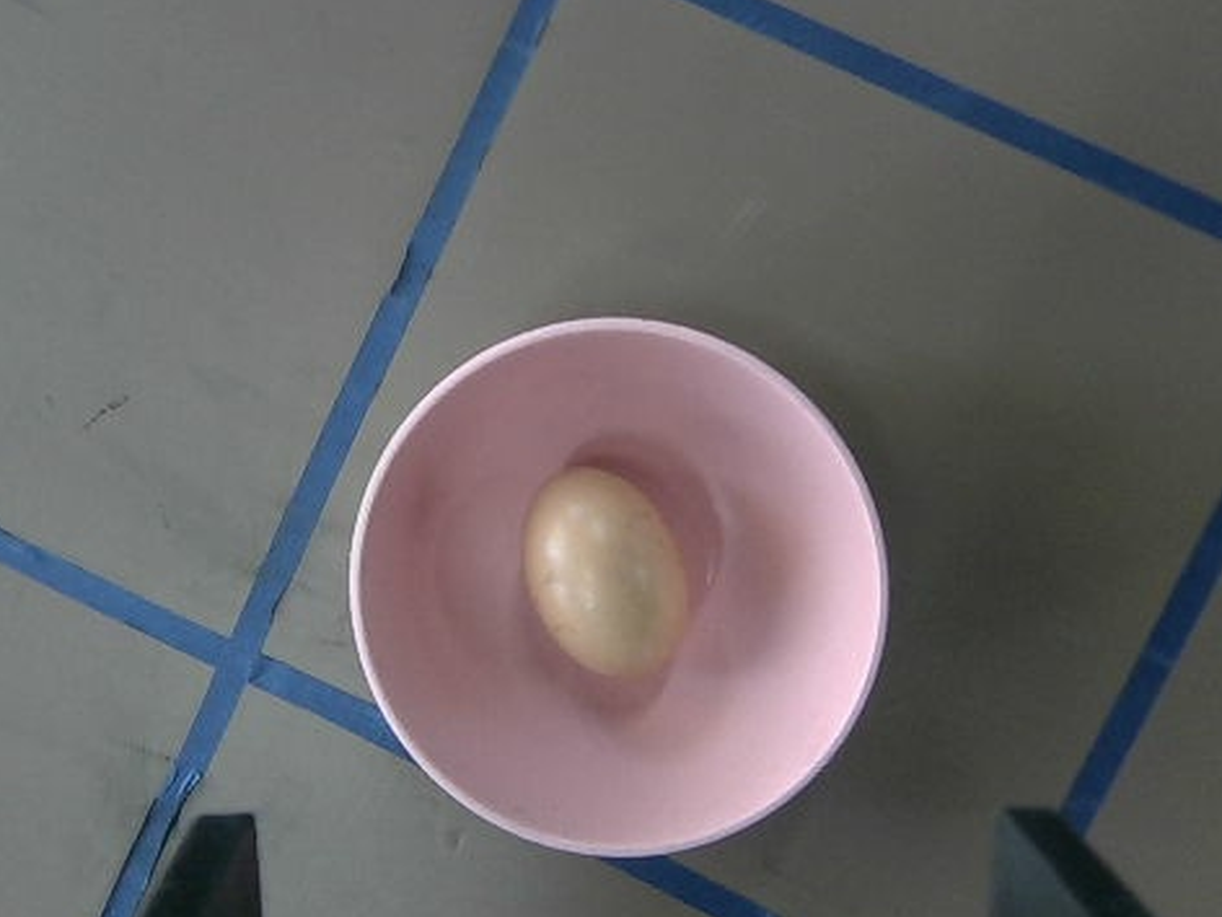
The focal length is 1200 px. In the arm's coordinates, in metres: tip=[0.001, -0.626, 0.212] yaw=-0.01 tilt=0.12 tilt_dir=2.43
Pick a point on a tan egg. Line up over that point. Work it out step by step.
Tan egg: at (601, 553)
Spot straight below the gripper: (629, 600)
Error right in the image ~ -0.007 m
Error up in the image ~ 0.013 m
Image right, in the arm's axes = (cos(yaw), sin(yaw)) = (cos(-0.01), sin(-0.01)) = (1.000, -0.010)
Image up, in the arm's axes = (-sin(yaw), cos(yaw)) = (0.010, 1.000)
Move = error right * image right + error up * image up = -0.007 * (1.000, -0.010) + 0.013 * (0.010, 1.000) = (-0.007, 0.013) m
Target = tip + move = (0.001, -0.626) + (-0.007, 0.013) = (-0.006, -0.613) m
Length of the move = sqrt((-0.007)**2 + 0.013**2) = 0.015 m
Already lined up (within 0.02 m)? 0.015 < 0.02, so yes
